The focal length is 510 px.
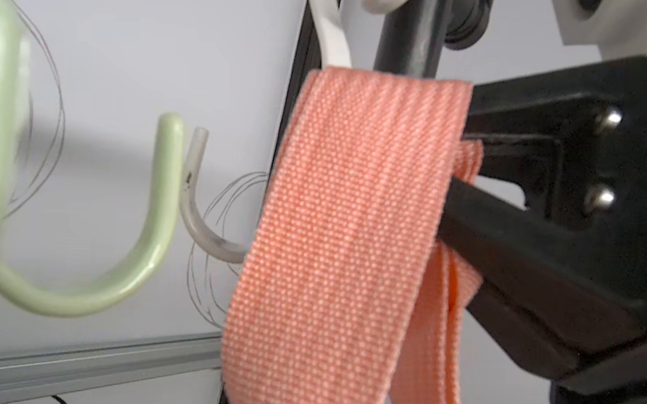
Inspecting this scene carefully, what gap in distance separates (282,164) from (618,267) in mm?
70

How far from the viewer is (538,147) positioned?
140mm

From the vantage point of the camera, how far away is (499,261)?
0.112 m

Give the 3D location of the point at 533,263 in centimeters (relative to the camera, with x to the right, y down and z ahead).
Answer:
(4.3, 1.2, 10.6)

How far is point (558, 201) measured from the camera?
0.132 m

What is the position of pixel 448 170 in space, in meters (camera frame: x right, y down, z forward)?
(0.025, -0.006, 0.103)

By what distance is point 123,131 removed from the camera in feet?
1.507

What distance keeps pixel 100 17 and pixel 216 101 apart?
0.145 m

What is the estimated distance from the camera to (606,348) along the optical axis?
108 millimetres

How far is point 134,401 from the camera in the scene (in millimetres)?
526

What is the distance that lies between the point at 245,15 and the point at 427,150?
49.4 cm

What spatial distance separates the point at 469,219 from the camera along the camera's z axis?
11.3cm

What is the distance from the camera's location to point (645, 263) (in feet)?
0.332

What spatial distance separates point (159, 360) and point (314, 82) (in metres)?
0.474

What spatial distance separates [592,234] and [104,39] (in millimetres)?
423

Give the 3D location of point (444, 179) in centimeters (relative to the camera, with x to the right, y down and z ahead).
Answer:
(2.4, -0.4, 10.2)

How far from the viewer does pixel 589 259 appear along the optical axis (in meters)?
0.103
